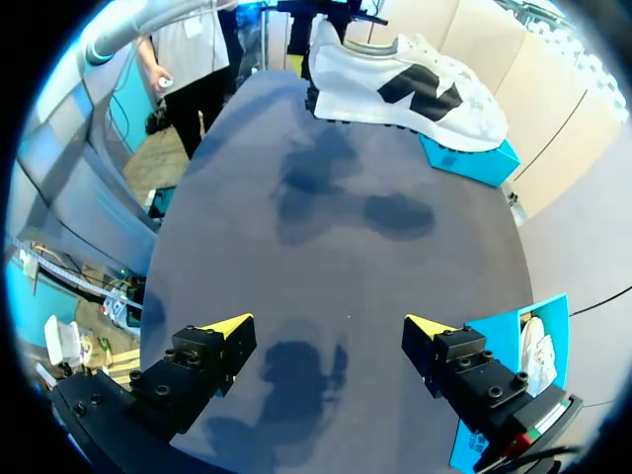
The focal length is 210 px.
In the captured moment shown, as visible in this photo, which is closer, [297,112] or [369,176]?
[369,176]

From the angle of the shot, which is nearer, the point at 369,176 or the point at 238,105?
the point at 369,176

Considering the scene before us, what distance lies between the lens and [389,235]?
39.4 cm

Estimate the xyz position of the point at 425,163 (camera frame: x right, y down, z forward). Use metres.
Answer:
(0.262, -0.218, 0.500)

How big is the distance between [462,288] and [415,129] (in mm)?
331

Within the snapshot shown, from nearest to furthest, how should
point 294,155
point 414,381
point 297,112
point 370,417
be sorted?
point 370,417 < point 414,381 < point 294,155 < point 297,112

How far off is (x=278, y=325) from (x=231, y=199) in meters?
0.263

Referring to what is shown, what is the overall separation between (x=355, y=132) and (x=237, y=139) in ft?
1.045

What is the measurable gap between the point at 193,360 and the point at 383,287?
12.97 inches

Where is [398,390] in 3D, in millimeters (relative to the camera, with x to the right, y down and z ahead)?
(118, 254, 277)

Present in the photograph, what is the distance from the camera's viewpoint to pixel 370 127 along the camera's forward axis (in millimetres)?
534

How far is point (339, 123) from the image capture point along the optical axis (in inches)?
20.60

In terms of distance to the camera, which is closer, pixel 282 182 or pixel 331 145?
pixel 282 182

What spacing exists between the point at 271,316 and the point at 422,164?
1.680ft

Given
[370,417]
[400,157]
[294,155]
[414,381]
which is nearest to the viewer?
[370,417]

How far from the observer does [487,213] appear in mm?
463

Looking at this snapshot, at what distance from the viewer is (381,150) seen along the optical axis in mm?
495

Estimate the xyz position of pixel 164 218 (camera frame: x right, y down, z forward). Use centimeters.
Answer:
(-36.5, -5.3, 35.1)

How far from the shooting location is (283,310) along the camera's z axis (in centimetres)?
31.7

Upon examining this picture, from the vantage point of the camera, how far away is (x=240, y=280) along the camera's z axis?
1.070ft

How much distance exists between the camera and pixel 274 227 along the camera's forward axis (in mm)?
373

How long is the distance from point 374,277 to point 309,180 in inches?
9.44

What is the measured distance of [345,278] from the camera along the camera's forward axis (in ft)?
1.147
